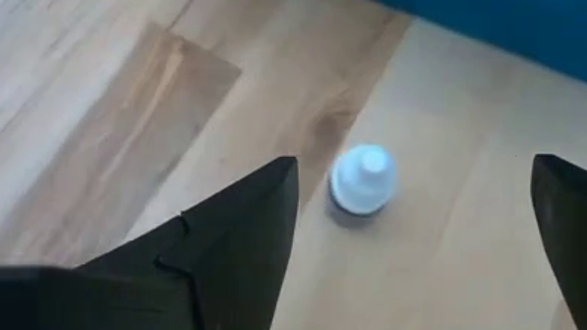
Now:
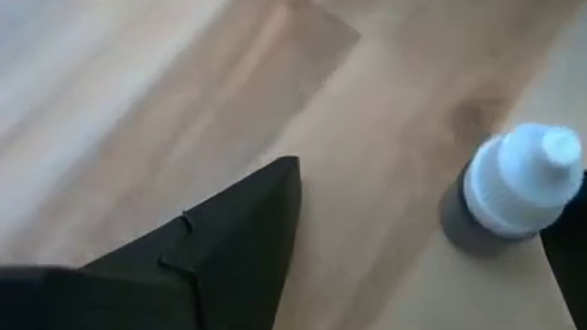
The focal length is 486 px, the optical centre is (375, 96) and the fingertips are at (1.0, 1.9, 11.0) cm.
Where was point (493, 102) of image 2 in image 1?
[344, 113]
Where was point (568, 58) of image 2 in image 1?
[400, 72]
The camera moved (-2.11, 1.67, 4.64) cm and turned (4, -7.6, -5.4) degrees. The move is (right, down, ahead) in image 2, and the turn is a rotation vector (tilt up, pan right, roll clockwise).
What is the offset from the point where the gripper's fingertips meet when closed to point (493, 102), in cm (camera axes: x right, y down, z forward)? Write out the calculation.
In image 1: (344, 113)
Lens distortion: small
Without the rotation = (344, 113) rotated by (-4, 7.6, 5.4) degrees = (405, 147)
Shift in x = 405 − 493 = -88 px
Pixels from centre = 405 − 375 = 30 px
Depth = (focal length × move right − pixels from centre × move ahead) / shift = (486 × (-2.11) − 30 × 4.64) / (-88) = (-1025.46 − 139.2) / (-88) = -1164.66 / (-88) = 13.2 cm
Right of the camera = (x − centre x) × depth / focal length = (493 − 375) × 13.2 / 486 = 3.2 cm
Down from the camera = (y − centre y) × depth / focal length = (102 − 96) × 13.2 / 486 = 0.2 cm
Offset = (right, down, depth) − fingertips = (3.2, 0.2, 13.2) − (1.0, 1.9, 11.0) = (2.2, -1.7, 2.2) cm
Would the fingertips close on that exact spot? no
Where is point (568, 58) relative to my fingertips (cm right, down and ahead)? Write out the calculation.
In image 1: (400, 72)
Lens distortion: small
Without the rotation = (400, 72) rotated by (-4, 7.6, 5.4) degrees = (466, 111)
Shift in x = 466 − 568 = -102 px
Pixels from centre = 466 − 375 = 91 px
Depth = (focal length × move right − pixels from centre × move ahead) / shift = (486 × (-2.11) − 91 × 4.64) / (-102) = (-1025.46 − 422.24) / (-102) = -1447.7 / (-102) = 14.2 cm
Right of the camera = (x − centre x) × depth / focal length = (568 − 375) × 14.2 / 486 = 5.6 cm
Down from the camera = (y − centre y) × depth / focal length = (58 − 96) × 14.2 / 486 = -1.1 cm
Offset = (right, down, depth) − fingertips = (5.6, -1.1, 14.2) − (1.0, 1.9, 11.0) = (4.6, -3.0, 3.2) cm
Would the fingertips close on that exact spot? no
